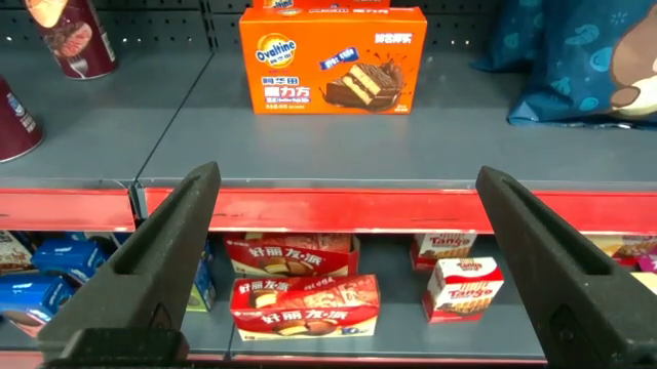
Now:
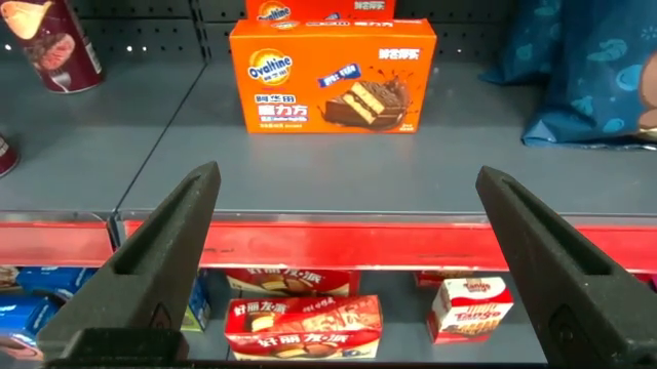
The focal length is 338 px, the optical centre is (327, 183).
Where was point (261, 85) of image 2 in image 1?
[267, 68]
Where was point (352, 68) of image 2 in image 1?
[351, 51]
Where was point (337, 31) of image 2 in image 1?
[337, 17]
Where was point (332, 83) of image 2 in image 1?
[332, 66]
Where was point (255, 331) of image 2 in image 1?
[259, 307]
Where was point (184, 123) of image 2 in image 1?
[194, 105]
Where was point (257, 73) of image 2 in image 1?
[263, 56]
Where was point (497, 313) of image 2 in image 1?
[489, 291]
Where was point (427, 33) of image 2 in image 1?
[419, 19]
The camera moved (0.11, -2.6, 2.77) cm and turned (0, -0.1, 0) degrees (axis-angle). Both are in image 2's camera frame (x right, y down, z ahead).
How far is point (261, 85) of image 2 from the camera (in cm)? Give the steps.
In image 1: (267, 68)
Lens distortion: small
Without the rotation = (267, 68) rotated by (0, 0.1, 0) degrees = (268, 68)
Parallax in y = 68 - 85 = -17 px
Pixels from centre = 68 - 183 = -115 px
Depth = (focal length · move down - pixels from centre · move ahead) / parallax = (338 · (-2.6) - (-115) · 2.77) / (-17) = (-878.8 - (-318.55)) / (-17) = -560.25 / (-17) = 33.0 cm
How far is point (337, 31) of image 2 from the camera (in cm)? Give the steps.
In image 1: (337, 17)
Lens distortion: small
Without the rotation = (337, 17) rotated by (0, 0.1, 0) degrees = (338, 17)
Parallax in y = 17 - 31 = -14 px
Pixels from centre = 17 - 183 = -166 px
Depth = (focal length · move down - pixels from centre · move ahead) / parallax = (338 · (-2.6) - (-166) · 2.77) / (-14) = (-878.8 - (-459.82)) / (-14) = -418.98 / (-14) = 29.9 cm
